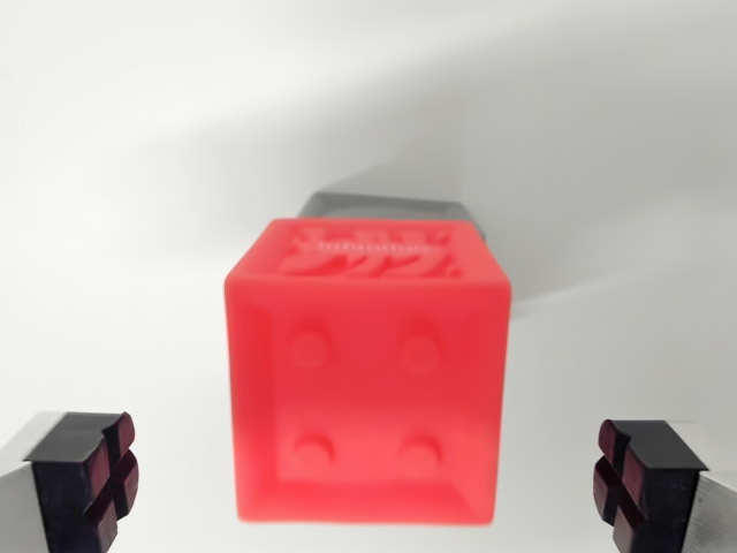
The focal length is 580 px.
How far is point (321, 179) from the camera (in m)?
0.208
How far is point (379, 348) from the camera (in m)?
0.115
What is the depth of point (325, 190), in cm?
21.0
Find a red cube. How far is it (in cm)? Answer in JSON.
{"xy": [366, 325], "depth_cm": 11.3}
